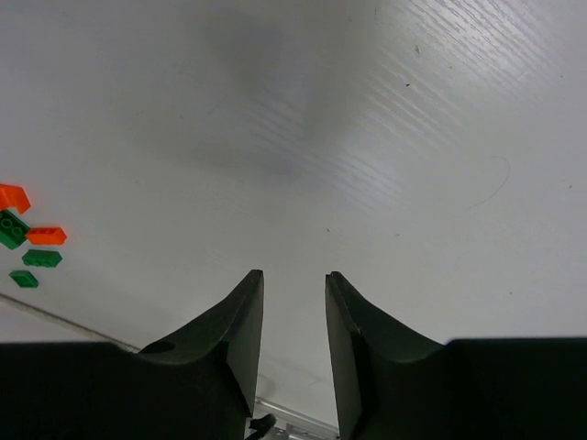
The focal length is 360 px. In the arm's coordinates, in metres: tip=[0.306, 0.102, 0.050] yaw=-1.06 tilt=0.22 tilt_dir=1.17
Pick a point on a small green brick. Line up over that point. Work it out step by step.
Small green brick: pixel (41, 258)
Where the gripper would land: (310, 187)
Gap right in the picture ≈ -0.196 m
Gap up in the picture ≈ -0.074 m
Picture right, in the arm's axes = (cos(yaw), sin(yaw)) = (cos(-1.06), sin(-1.06)) = (0.489, -0.872)
Picture up, in the arm's axes = (-sin(yaw), cos(yaw)) = (0.872, 0.489)
Move = gap right * picture right + gap up * picture up = -0.196 * (0.489, -0.872) + (-0.074) * (0.872, 0.489) = (-0.160, 0.135) m
Goal = tip + move = (0.306, 0.102) + (-0.160, 0.135) = (0.146, 0.237) m
Distance to move = sqrt((-0.160)^2 + 0.135^2) = 0.209 m
Lined up already (within 0.02 m)? 0.209 >= 0.02, so no
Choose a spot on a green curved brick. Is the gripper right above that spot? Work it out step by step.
Green curved brick: pixel (13, 229)
Where the gripper would land: (310, 187)
Gap right in the picture ≈ -0.204 m
Gap up in the picture ≈ -0.046 m
Picture right, in the arm's axes = (cos(yaw), sin(yaw)) = (cos(-1.06), sin(-1.06)) = (0.489, -0.872)
Picture up, in the arm's axes = (-sin(yaw), cos(yaw)) = (0.872, 0.489)
Move = gap right * picture right + gap up * picture up = -0.204 * (0.489, -0.872) + (-0.046) * (0.872, 0.489) = (-0.140, 0.155) m
Goal = tip + move = (0.306, 0.102) + (-0.140, 0.155) = (0.166, 0.257) m
Distance to move = sqrt((-0.140)^2 + 0.155^2) = 0.209 m
Lined up (within 0.02 m)? 0.209 >= 0.02, so no
